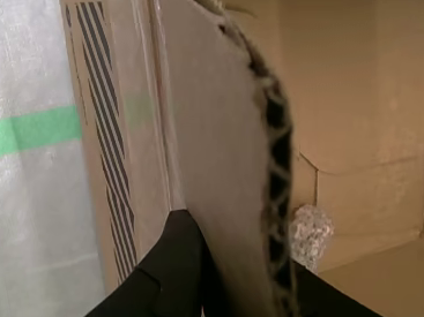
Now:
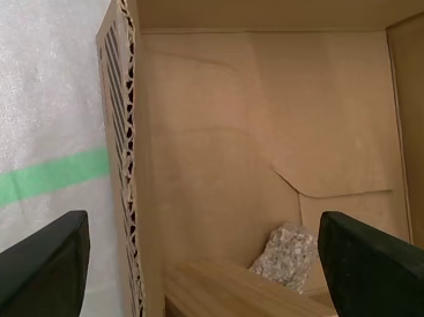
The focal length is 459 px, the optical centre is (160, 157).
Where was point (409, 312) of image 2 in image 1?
on the gripper
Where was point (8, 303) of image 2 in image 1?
on the gripper
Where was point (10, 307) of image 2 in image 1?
on the gripper
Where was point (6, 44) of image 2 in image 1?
out of view
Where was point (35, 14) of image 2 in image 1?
out of view
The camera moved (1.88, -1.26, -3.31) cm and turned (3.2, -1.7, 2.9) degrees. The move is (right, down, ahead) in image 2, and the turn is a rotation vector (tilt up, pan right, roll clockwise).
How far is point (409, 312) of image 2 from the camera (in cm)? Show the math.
Same point in image 1: it moves with the camera, so can't triangulate
Depth ≈ 7.3 cm
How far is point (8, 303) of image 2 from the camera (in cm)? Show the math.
Same point in image 1: it moves with the camera, so can't triangulate
Depth ≈ 6.4 cm
